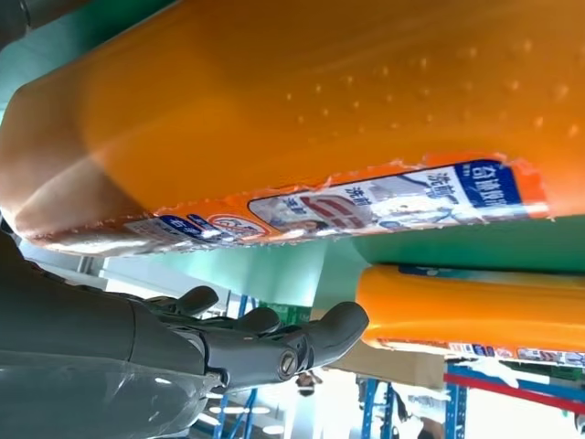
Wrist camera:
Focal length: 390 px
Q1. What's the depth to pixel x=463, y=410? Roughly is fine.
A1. 188 cm

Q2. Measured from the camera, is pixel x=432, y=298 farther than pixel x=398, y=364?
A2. No

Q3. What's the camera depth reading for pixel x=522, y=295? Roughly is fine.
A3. 30 cm

